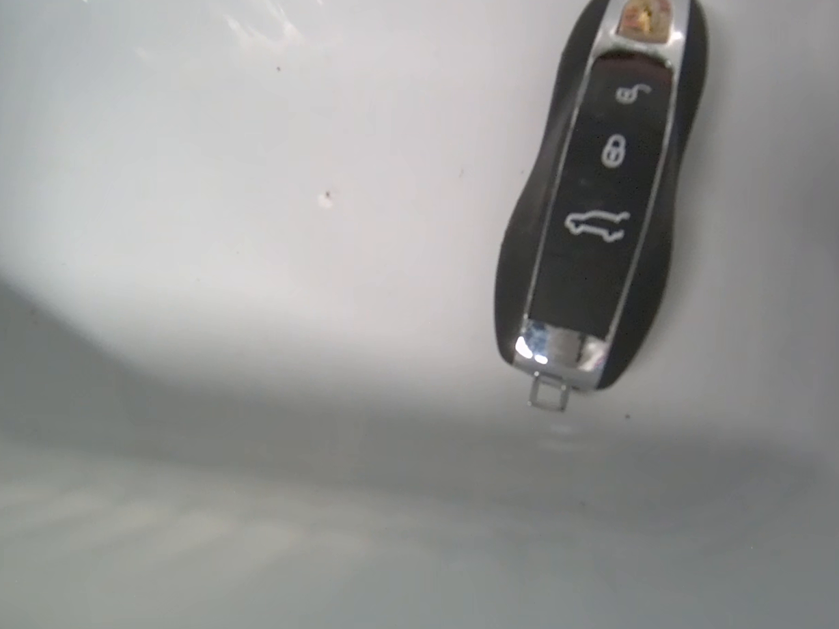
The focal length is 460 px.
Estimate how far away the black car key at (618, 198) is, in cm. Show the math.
Actual size ≈ 2.7 cm
Endpoints: (528, 180), (673, 209)
Size in the image = sqrt((673 - 528)^2 + (209 - 180)^2) = 148 px
Depth = focal length * actual size / size in the image = 460 * 2.7 / 148 = 8.4 cm
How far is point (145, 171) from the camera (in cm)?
11.8
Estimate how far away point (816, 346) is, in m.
0.09
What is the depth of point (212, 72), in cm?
11.7
